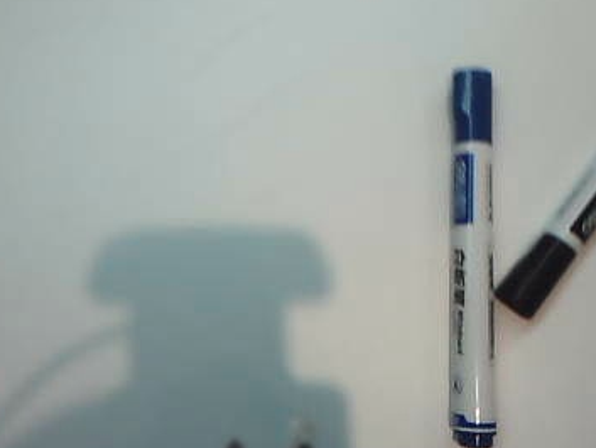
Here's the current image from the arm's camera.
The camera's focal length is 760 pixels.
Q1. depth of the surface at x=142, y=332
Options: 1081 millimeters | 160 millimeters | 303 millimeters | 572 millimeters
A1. 303 millimeters

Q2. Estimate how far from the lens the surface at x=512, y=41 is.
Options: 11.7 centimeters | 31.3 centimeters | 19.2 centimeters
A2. 31.3 centimeters

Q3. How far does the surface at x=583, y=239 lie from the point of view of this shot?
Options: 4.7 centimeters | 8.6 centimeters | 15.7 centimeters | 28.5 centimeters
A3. 28.5 centimeters

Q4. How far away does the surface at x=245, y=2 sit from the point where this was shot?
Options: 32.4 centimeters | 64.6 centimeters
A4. 32.4 centimeters

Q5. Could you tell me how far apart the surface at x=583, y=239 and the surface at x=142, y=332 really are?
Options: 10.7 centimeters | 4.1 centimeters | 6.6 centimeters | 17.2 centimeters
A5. 17.2 centimeters

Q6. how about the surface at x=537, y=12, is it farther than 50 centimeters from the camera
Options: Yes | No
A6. No

